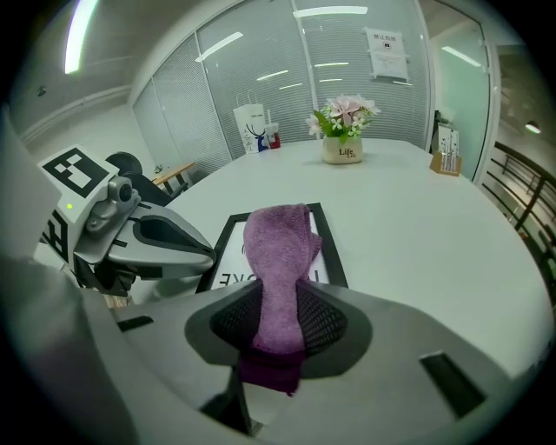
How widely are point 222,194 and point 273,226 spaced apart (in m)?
0.275

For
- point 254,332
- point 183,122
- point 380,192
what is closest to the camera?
point 254,332

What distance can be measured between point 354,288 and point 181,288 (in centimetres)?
20.3

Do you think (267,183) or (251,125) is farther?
(251,125)

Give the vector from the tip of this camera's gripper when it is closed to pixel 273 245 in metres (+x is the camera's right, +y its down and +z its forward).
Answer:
(0.002, -0.028, 0.012)

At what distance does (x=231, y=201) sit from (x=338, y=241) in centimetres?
24.3

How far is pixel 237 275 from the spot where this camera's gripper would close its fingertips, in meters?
0.050

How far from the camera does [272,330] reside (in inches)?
3.69

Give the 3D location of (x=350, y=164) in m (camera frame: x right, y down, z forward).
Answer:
(0.206, -0.156, 0.336)

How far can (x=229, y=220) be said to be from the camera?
0.702 ft

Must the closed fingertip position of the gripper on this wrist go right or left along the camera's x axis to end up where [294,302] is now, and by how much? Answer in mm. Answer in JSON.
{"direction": "right", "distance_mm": 20}

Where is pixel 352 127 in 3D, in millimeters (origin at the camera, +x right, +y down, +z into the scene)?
(172, -215, 249)

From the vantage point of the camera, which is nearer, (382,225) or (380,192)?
(382,225)

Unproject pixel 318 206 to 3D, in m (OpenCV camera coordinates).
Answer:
(0.059, -0.019, 0.193)

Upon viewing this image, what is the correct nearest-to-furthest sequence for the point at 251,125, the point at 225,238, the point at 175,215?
the point at 175,215 → the point at 225,238 → the point at 251,125

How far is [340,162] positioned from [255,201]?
0.269m

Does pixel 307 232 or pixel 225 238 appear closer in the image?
pixel 307 232

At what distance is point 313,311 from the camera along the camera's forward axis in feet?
0.264

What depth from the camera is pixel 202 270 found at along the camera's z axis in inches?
5.10

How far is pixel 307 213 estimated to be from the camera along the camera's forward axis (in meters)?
0.126

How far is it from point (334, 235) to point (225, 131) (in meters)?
1.826

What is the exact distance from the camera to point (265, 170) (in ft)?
1.398

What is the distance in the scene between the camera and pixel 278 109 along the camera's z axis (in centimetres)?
110.5

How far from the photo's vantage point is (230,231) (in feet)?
0.634

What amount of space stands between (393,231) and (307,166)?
303 millimetres

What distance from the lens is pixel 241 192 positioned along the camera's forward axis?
1.061 ft

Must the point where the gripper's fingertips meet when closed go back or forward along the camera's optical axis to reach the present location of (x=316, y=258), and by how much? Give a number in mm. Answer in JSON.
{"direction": "forward", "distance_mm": 27}
